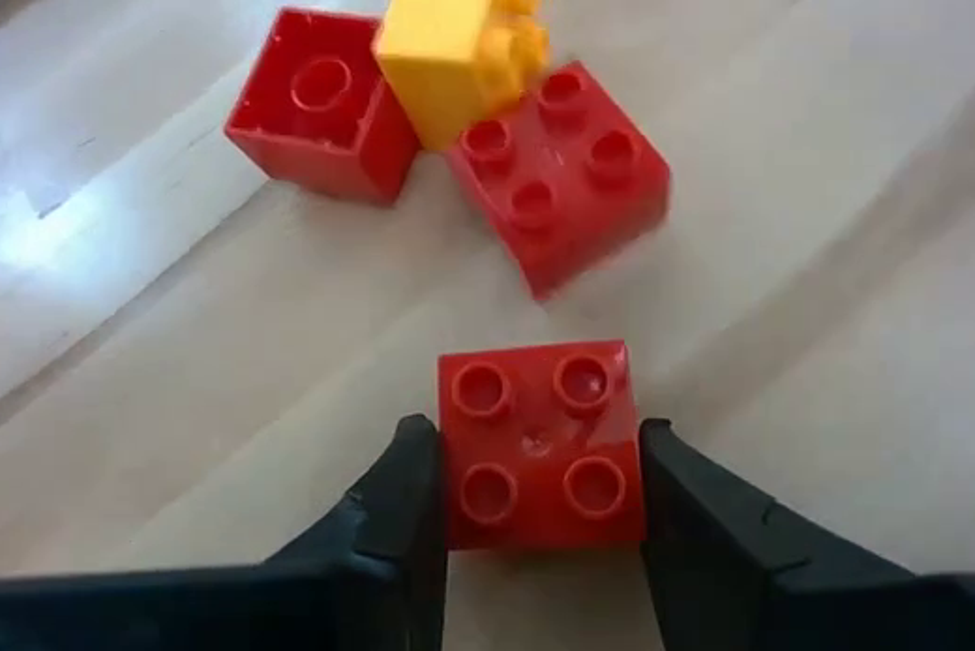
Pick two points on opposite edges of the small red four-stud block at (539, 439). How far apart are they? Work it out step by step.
Real size: about 3.1 cm
Endpoints: (532, 345), (548, 549)
Size in the image = sqrt((548 - 532)^2 + (549 - 345)^2) = 205 px
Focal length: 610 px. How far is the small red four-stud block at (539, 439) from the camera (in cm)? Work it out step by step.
Depth = focal length * real size / size in the image = 610 * 3.1 / 205 = 9.2 cm
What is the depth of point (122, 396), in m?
0.133
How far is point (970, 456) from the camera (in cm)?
9.8
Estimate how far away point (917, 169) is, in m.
0.111
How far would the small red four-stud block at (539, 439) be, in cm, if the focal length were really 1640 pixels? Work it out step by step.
Depth = focal length * real size / size in the image = 1640 * 3.1 / 205 = 24.8 cm
